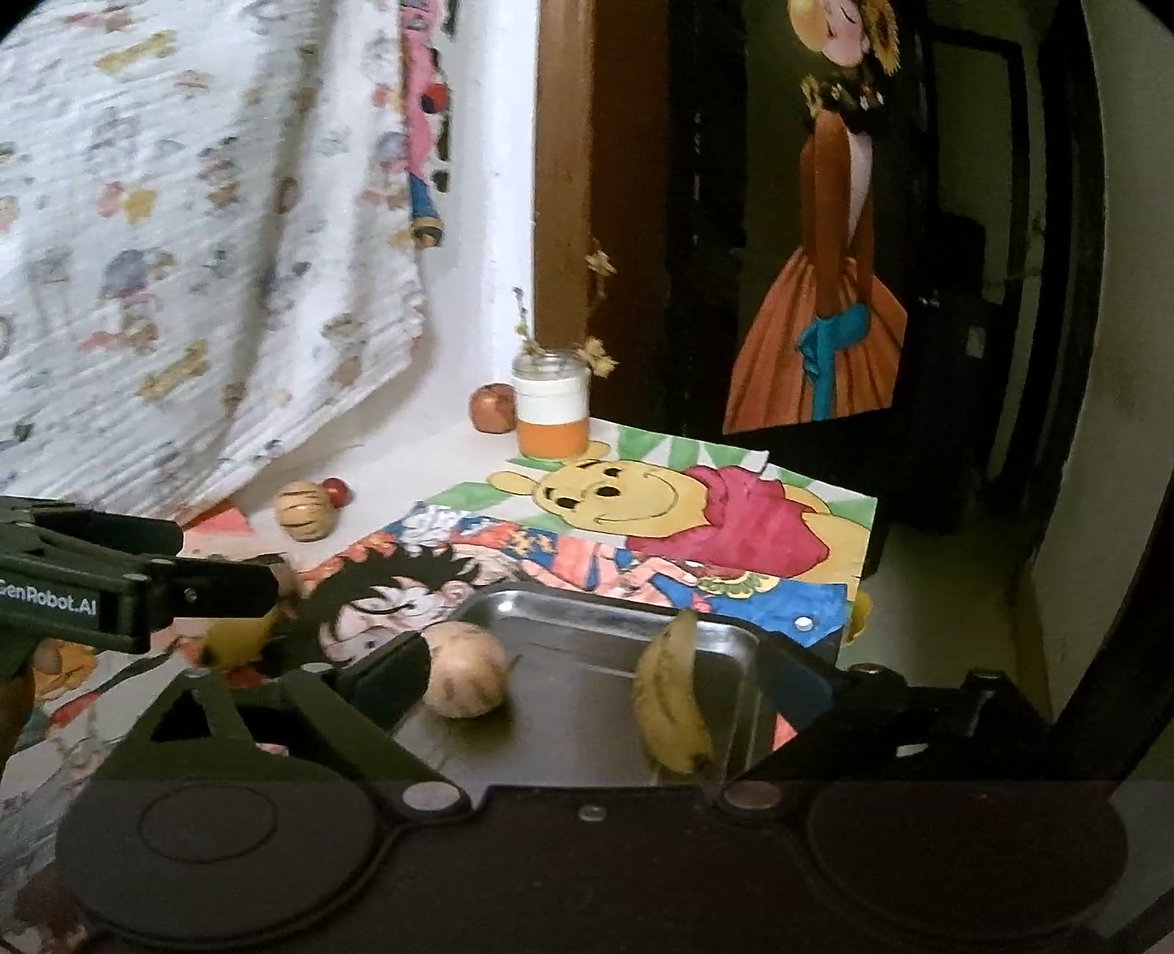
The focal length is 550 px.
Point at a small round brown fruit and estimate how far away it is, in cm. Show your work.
Location: (491, 405)
Edges: (492, 384), (492, 433)
Size in the image = 433 − 384 = 49 px
Actual size ≈ 6.1 cm
Distance = focal length × actual size ÷ size in the image = 550 × 6.1 ÷ 49 = 68.5 cm
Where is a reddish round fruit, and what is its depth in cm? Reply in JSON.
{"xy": [340, 494], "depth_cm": 49.4}
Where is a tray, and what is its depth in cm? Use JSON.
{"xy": [564, 726], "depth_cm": 27.7}
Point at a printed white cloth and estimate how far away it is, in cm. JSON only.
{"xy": [210, 276], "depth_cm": 34.5}
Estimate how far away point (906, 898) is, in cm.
3.5
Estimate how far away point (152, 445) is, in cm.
34.4
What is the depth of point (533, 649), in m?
0.33
